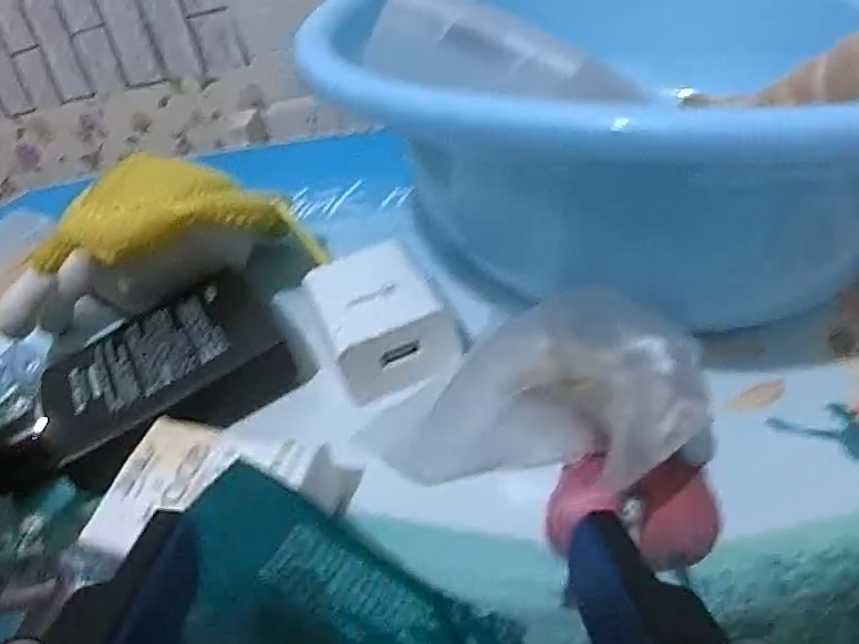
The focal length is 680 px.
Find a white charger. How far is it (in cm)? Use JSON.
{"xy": [389, 330], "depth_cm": 19.9}
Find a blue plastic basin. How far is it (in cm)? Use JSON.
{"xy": [714, 215], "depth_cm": 14.6}
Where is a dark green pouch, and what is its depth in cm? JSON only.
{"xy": [309, 625], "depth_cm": 13.9}
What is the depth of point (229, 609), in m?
0.142
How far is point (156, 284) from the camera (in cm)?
23.5
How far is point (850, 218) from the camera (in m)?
0.146
